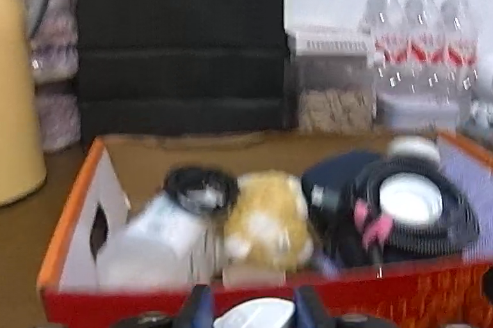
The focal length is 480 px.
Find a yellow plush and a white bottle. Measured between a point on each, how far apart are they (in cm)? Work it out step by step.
Yellow plush: pixel (267, 222), depth ≈ 29.0 cm
White bottle: pixel (150, 257), depth ≈ 24.7 cm
Difference in the image plane ≈ 6.5 cm
Depth difference = 29.0 − 24.7 = 4.3 cm
Total distance = √(difference in the image plane² + depth difference²) = √(6.5² + 4.3²) = 7.8 cm
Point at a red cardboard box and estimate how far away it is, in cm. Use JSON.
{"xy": [380, 291], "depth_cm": 22.1}
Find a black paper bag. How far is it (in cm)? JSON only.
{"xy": [182, 11], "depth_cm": 53.7}
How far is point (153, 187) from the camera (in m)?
0.420
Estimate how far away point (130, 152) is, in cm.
40.4
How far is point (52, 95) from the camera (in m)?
0.557
